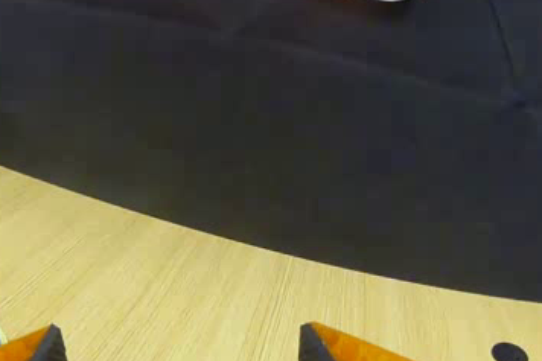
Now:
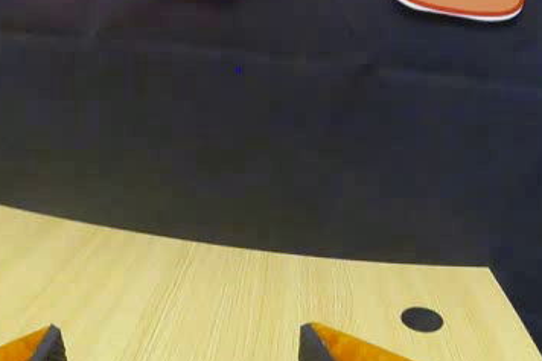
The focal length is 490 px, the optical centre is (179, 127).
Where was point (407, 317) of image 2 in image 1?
[496, 352]
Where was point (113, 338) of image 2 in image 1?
[220, 356]
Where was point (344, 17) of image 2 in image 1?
[506, 50]
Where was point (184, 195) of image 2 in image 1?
[299, 211]
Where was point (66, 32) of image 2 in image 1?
[199, 22]
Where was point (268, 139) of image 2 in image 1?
[402, 164]
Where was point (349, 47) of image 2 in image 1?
[503, 82]
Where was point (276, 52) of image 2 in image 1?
[431, 76]
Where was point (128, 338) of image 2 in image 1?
out of view
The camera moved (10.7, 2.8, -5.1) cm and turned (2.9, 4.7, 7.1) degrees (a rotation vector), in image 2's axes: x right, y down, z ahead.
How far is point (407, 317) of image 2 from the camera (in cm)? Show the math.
Same point in image 1: (496, 352)
Lens distortion: too large to triangulate
Depth by eye ≈ 49.8 cm
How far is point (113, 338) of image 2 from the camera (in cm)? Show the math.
Same point in image 1: (220, 356)
Lens distortion: too large to triangulate
Depth by eye ≈ 47.0 cm
